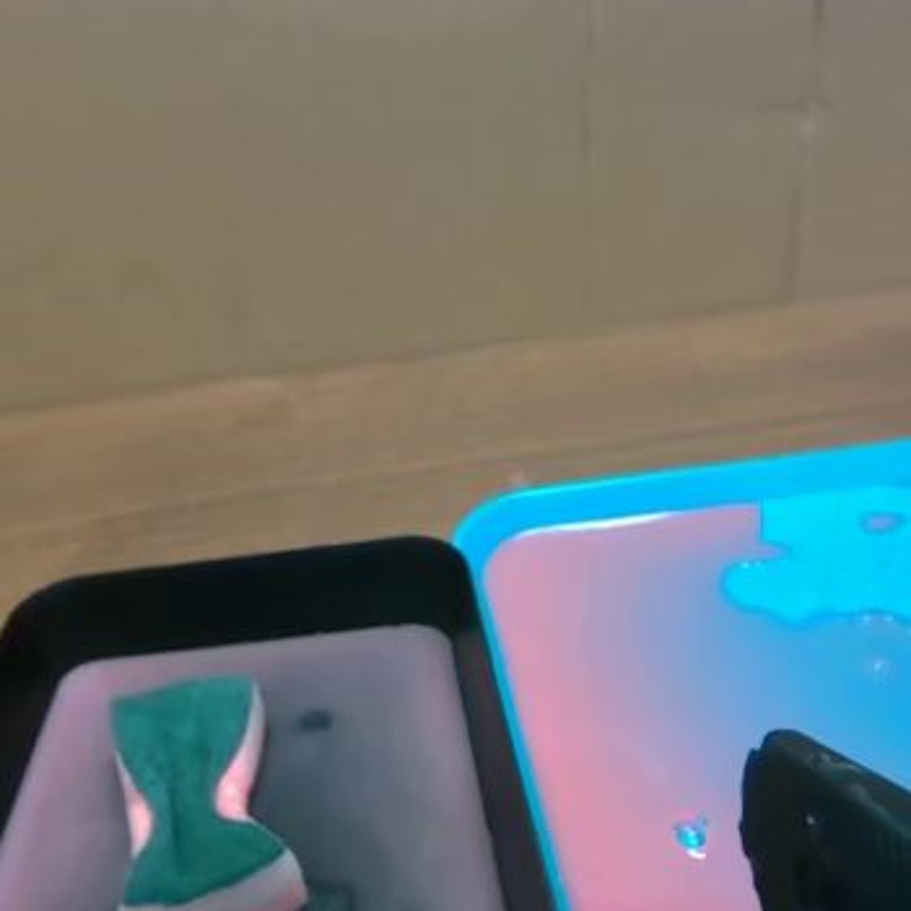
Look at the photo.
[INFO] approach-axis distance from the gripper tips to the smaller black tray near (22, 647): 0.206 m
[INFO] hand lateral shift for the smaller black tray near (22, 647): Left by 0.128 m
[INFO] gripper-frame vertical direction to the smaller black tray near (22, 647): Down
